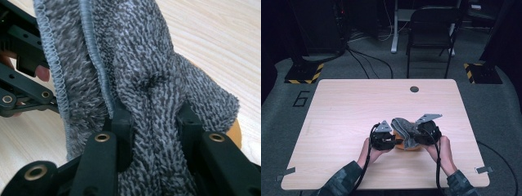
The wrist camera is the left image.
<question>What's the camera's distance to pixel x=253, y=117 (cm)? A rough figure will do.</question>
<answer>22cm</answer>
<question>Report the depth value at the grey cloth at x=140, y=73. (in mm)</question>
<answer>80mm</answer>
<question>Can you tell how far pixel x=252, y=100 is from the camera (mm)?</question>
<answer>227mm</answer>
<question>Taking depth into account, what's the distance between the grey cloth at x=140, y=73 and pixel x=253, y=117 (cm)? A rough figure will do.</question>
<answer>21cm</answer>
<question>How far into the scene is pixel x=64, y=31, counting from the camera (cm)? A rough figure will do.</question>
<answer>9cm</answer>
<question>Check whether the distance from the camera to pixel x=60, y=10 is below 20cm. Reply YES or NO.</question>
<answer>YES</answer>
